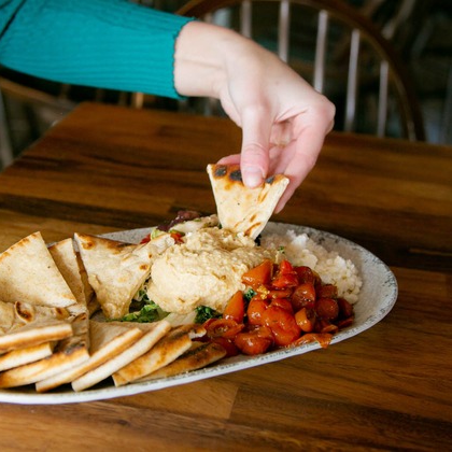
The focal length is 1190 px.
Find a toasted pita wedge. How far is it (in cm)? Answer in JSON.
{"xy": [99, 351], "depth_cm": 85.3}
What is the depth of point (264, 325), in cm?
91.0
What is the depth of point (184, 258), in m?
0.94
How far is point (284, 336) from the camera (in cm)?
90.5
